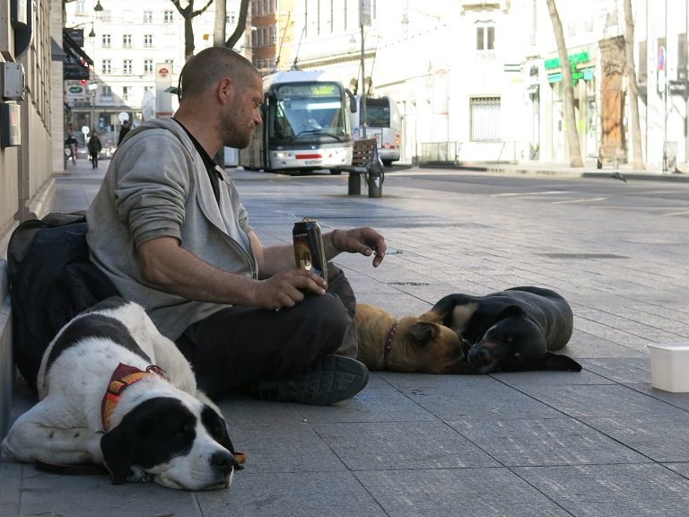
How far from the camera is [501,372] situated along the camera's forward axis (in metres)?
6.52

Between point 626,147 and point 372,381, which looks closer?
point 372,381

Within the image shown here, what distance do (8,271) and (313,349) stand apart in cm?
125

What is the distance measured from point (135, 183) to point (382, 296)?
4557 mm

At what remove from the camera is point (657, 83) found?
165 ft

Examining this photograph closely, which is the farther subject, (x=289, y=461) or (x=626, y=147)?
(x=626, y=147)

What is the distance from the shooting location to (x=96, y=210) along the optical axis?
5383 mm

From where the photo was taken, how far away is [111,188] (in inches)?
208

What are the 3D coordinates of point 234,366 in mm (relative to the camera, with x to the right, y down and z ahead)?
(-442, 435, 5379)

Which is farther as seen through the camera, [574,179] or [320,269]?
[574,179]

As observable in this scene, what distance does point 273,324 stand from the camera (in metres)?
5.24

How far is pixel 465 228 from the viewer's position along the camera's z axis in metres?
18.1

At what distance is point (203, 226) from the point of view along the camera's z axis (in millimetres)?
5326

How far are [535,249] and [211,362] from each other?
953 cm

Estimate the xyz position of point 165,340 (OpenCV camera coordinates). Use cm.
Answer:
(-66, 30, 491)

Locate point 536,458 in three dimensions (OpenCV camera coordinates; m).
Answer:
(0.67, 0.69, 4.63)

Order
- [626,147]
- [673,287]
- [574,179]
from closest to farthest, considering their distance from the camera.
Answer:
[673,287]
[574,179]
[626,147]

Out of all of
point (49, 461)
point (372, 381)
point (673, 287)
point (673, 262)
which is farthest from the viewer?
point (673, 262)

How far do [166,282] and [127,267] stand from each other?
347 millimetres

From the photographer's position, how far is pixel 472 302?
22.3 ft

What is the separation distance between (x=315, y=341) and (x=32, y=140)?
370 inches

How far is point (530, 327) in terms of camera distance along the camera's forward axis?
21.3 feet

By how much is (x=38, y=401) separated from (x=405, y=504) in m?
1.61
